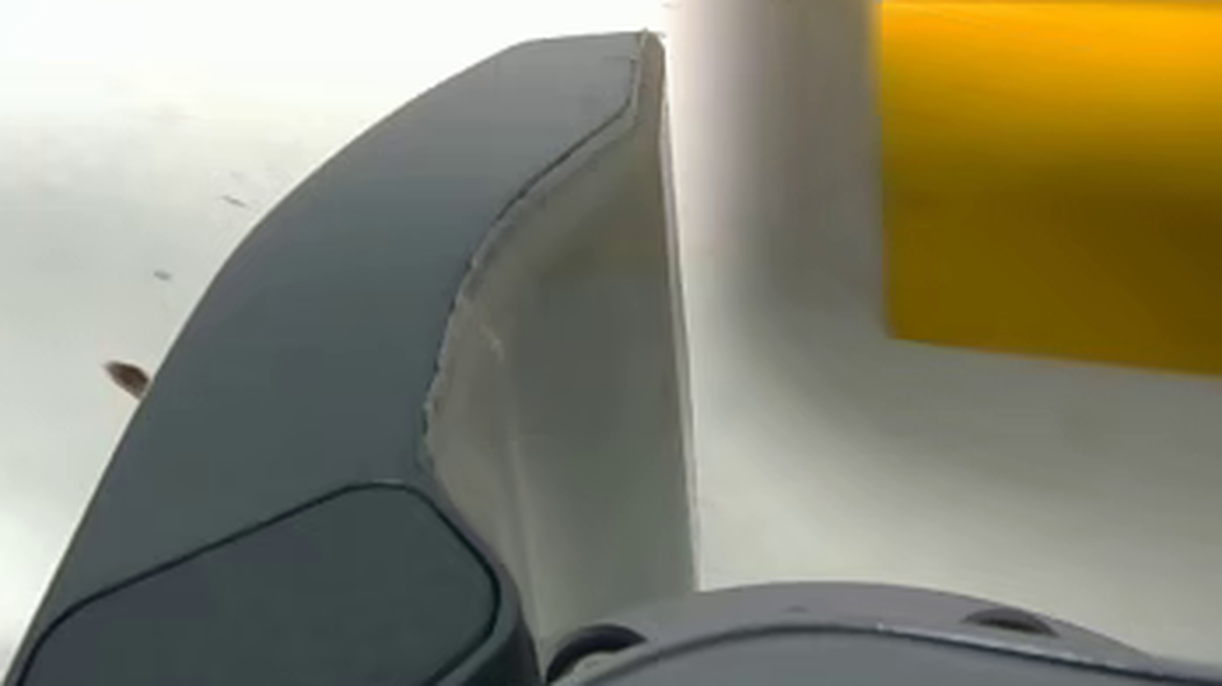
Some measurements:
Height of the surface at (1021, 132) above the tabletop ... 43mm.
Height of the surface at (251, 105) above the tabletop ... 0mm.
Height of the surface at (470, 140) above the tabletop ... 66mm.
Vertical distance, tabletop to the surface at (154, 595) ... 108mm.
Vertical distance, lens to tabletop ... 141mm.
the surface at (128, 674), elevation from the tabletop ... 113mm.
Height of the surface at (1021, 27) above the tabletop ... 42mm.
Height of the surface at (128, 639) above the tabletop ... 111mm.
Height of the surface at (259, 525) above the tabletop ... 103mm.
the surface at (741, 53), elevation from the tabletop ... 0mm.
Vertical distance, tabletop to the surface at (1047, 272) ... 44mm.
